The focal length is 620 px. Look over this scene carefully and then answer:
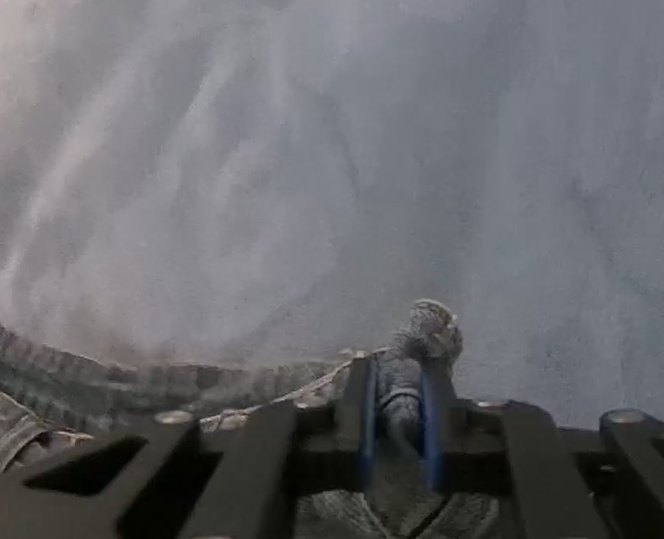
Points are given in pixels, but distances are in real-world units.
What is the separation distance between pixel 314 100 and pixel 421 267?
0.386 feet

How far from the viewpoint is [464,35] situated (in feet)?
0.92

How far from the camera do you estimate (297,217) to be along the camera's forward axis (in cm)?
26.4

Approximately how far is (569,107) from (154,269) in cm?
19.4

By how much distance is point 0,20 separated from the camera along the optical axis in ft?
1.80

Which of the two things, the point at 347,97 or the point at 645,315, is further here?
the point at 347,97

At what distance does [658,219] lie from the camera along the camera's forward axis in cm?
19.2

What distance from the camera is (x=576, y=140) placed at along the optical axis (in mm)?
223

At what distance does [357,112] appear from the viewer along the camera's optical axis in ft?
0.92

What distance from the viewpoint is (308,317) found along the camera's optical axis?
9.30 inches

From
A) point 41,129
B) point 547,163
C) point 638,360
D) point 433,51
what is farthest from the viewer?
point 41,129

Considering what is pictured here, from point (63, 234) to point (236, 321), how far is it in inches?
5.55

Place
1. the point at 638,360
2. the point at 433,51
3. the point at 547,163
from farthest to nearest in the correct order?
the point at 433,51
the point at 547,163
the point at 638,360

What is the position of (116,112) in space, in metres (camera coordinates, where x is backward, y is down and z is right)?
(-0.373, -0.095, -0.136)

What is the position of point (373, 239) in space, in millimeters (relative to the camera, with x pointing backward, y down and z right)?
(-241, -11, 16)

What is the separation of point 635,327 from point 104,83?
36.5 cm

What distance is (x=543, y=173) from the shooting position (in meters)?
0.22

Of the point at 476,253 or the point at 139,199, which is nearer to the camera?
the point at 476,253

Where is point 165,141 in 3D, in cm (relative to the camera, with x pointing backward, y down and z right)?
(-33.5, -6.9, -9.2)

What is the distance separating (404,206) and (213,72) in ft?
0.57

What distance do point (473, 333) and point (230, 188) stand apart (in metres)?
0.14

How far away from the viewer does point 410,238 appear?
0.23m

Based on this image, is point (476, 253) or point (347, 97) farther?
point (347, 97)
